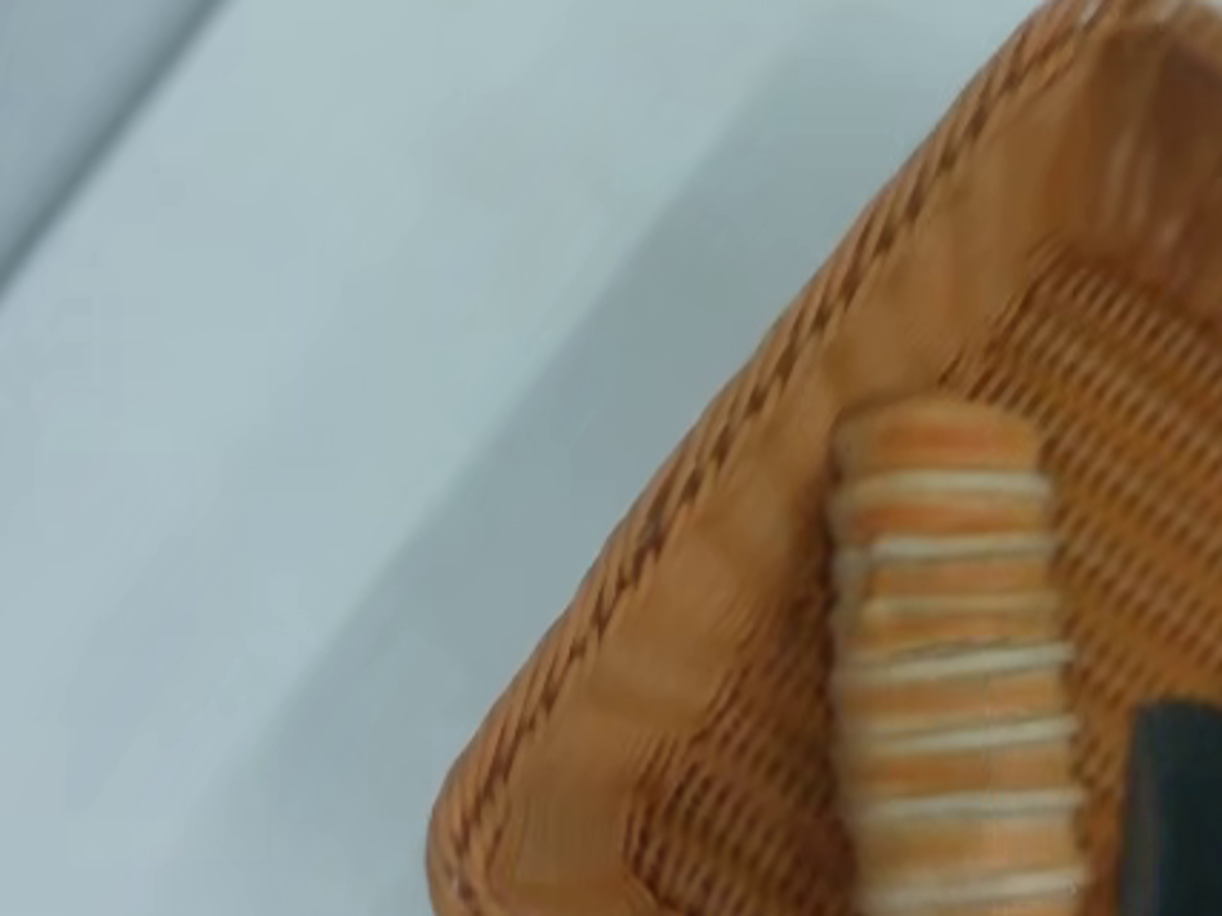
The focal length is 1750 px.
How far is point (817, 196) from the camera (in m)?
0.55
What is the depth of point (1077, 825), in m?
0.46
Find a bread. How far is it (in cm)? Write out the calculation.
Location: (954, 651)
Opposite edges: (833, 693), (1064, 675)
Apparent size = √((1064 - 833)² + (693 - 675)²) = 232 px
Real size ≈ 6.1 cm
Depth = focal length · real size / apparent size = 1750 · 6.1 / 232 = 46.0 cm
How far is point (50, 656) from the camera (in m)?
0.51
